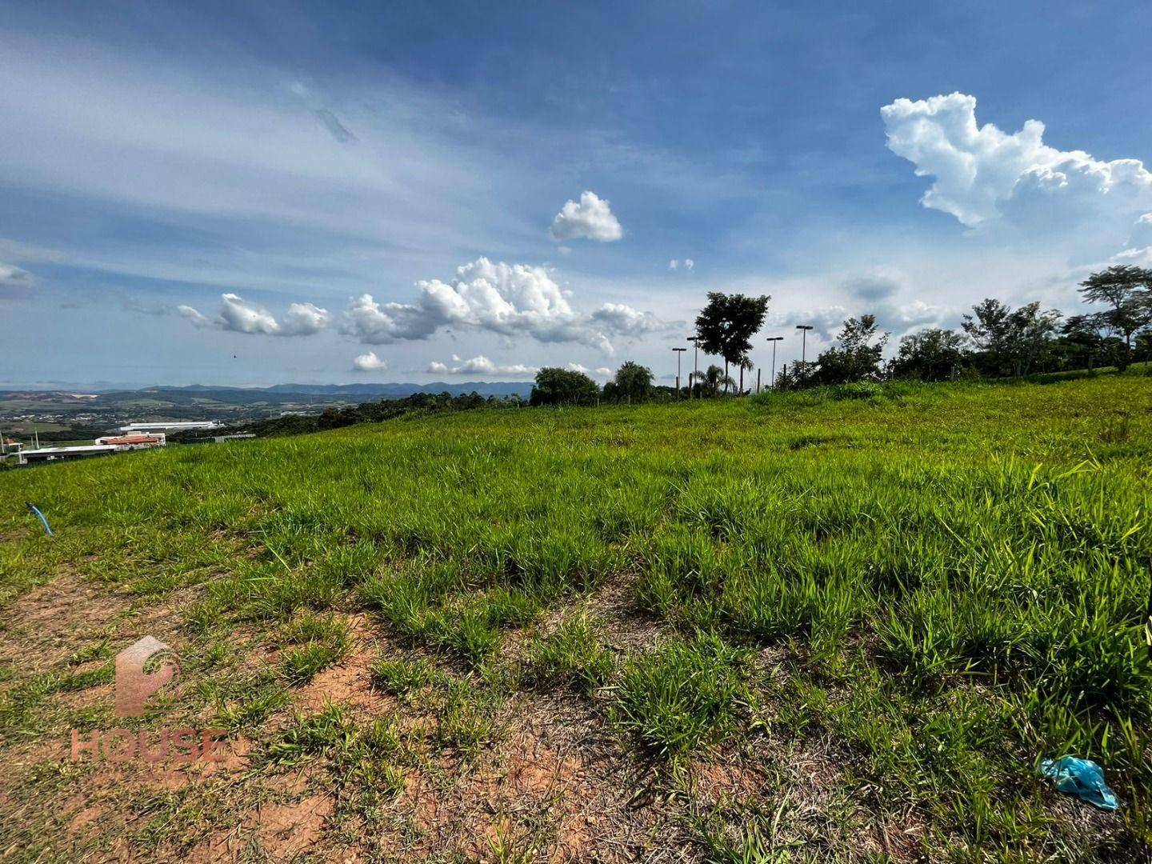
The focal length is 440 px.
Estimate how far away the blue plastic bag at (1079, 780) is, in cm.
160.4
